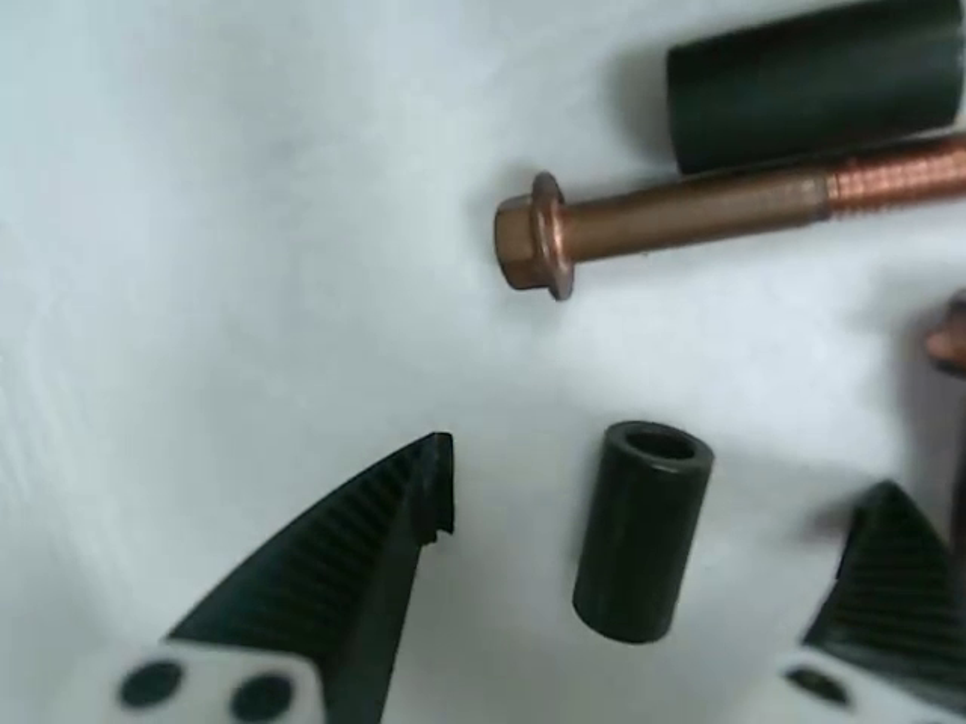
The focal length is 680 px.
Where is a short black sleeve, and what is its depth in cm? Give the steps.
Location: (642, 527)
Endpoints: (617, 639), (664, 424)
Span in pixels = √((664 − 617)² + (639 − 424)²) = 220 px
True span ≈ 3.8 cm
Distance = focal length × true span / span in pixels = 680 × 3.8 / 220 = 11.7 cm
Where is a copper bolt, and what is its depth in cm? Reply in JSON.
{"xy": [679, 217], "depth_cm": 9.8}
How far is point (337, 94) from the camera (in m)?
0.118
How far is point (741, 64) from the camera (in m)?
0.087
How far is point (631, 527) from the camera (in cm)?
11.2
